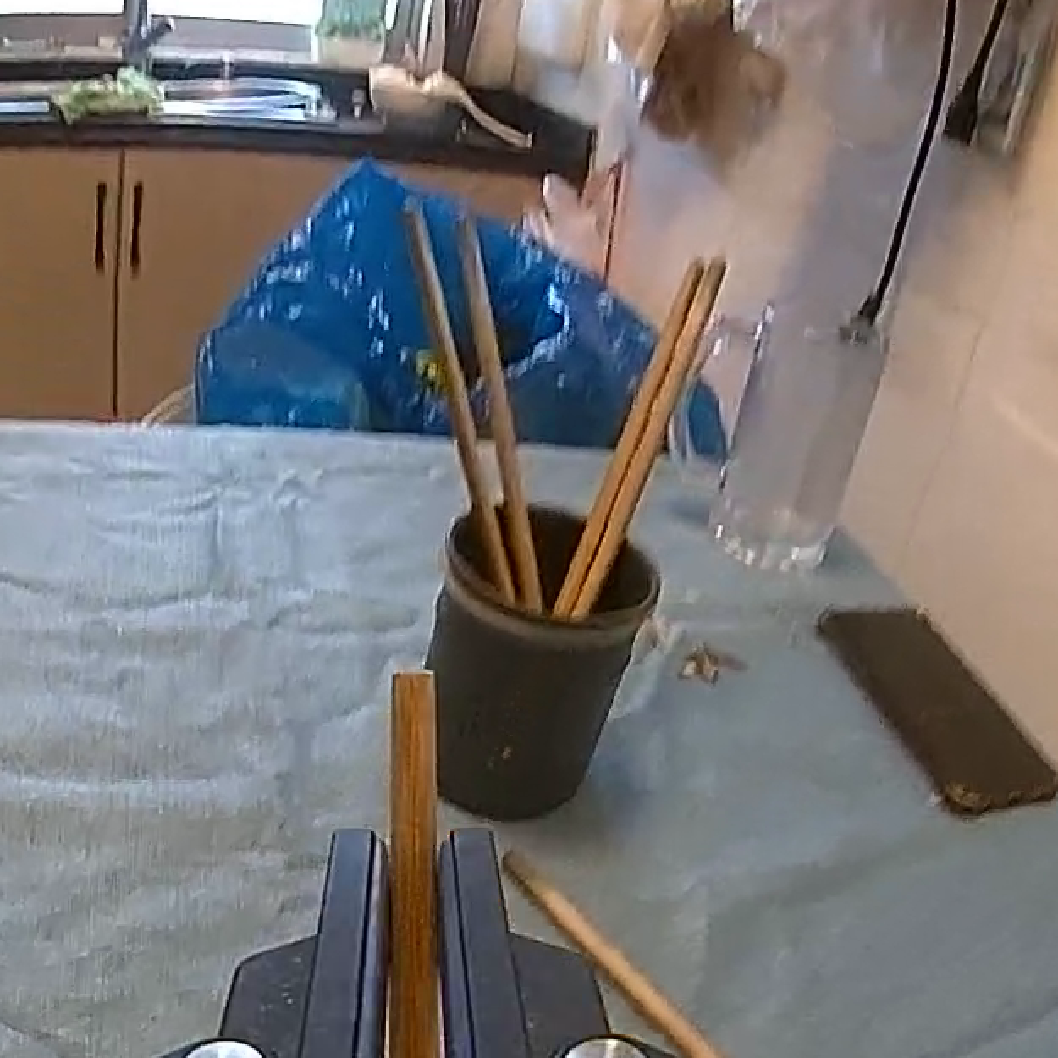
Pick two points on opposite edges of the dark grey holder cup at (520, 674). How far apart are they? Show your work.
Physical size ≈ 7.0 cm
Edges: (429, 658), (614, 691)
Size in pixels = √((614 − 429)² + (691 − 658)²) = 188 px
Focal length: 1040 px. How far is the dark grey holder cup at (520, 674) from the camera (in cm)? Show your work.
Depth = focal length × physical size ÷ size in pixels = 1040 × 7.0 ÷ 188 = 38.7 cm
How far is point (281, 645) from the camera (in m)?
0.482
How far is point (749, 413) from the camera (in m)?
0.605
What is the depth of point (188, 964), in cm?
32.4
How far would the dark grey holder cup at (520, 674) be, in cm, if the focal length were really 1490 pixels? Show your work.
Depth = focal length × physical size ÷ size in pixels = 1490 × 7.0 ÷ 188 = 55.5 cm
